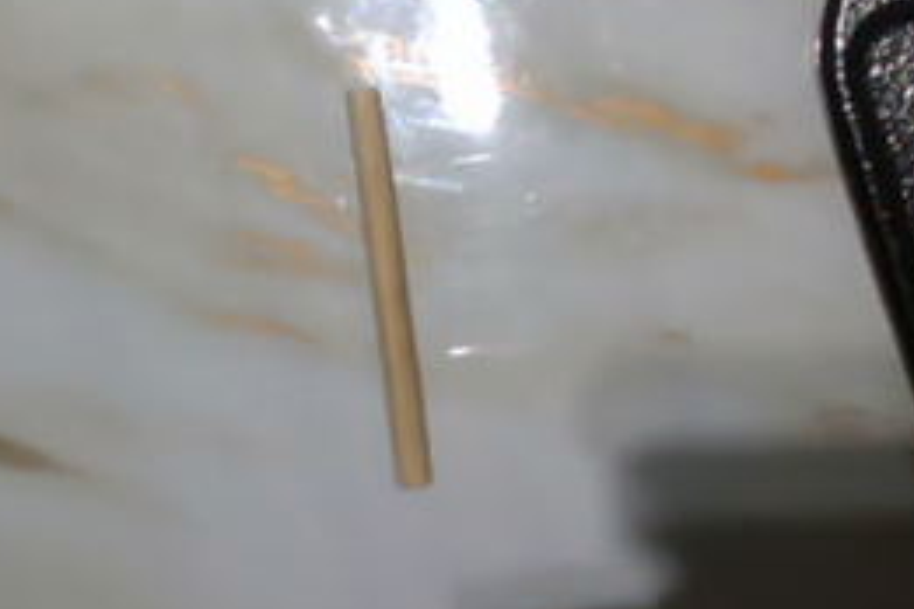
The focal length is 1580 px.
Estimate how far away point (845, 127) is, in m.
0.39
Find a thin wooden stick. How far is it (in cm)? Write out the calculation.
Location: (365, 103)
Edges: (364, 88), (416, 487)
Size in the image = √((416 − 364)² + (487 − 88)²) = 402 px
True size ≈ 10.1 cm
Depth = focal length × true size ÷ size in the image = 1580 × 10.1 ÷ 402 = 39.7 cm
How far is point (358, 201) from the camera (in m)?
0.40
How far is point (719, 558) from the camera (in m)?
0.40
